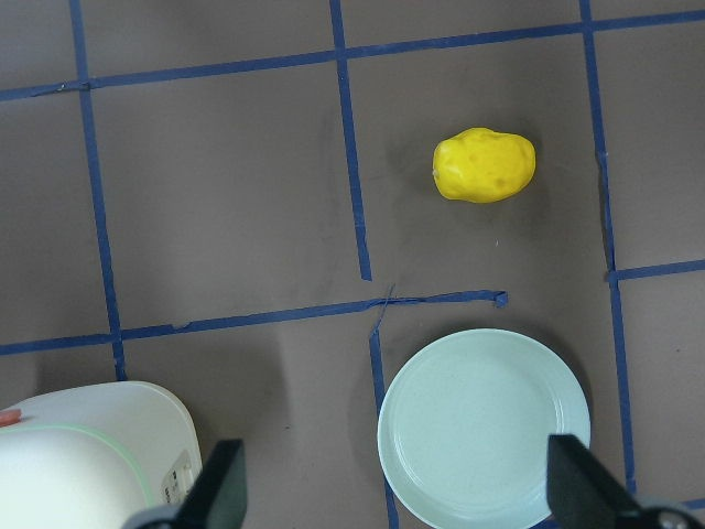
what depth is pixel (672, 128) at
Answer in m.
0.491 m.
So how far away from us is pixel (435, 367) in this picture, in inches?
19.1 in.
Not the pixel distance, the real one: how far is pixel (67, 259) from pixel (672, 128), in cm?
59.5 cm.
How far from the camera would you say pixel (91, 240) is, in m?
0.484 m.
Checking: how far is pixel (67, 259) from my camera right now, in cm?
48.4 cm.
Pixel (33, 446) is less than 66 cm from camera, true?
Yes.
